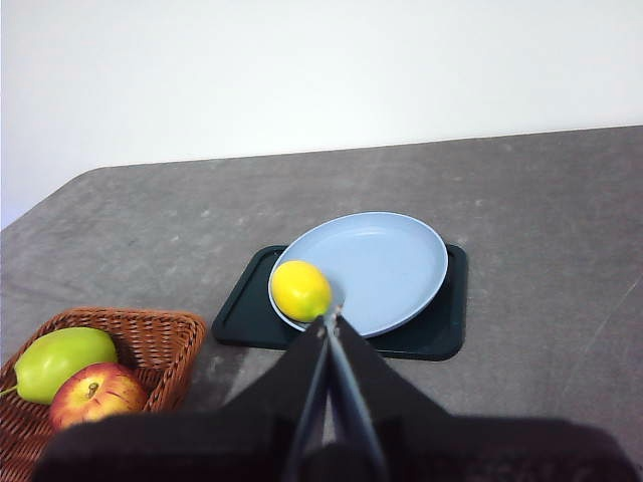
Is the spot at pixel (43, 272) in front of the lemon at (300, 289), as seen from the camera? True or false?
false
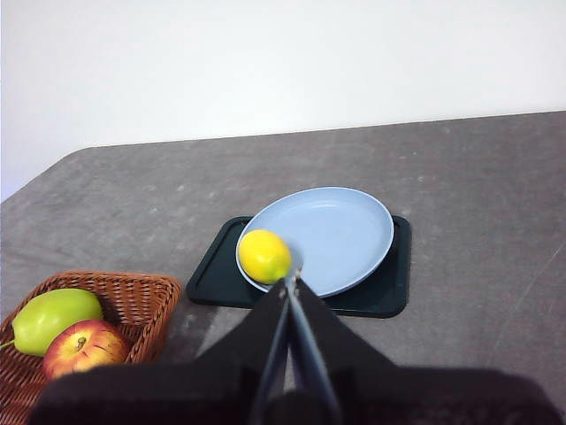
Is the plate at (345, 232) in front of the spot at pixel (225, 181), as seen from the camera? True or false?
true
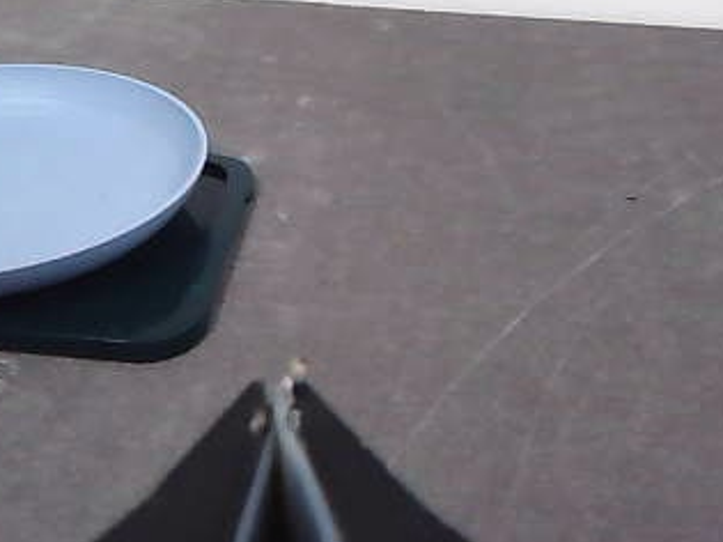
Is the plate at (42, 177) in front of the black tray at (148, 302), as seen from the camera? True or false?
false
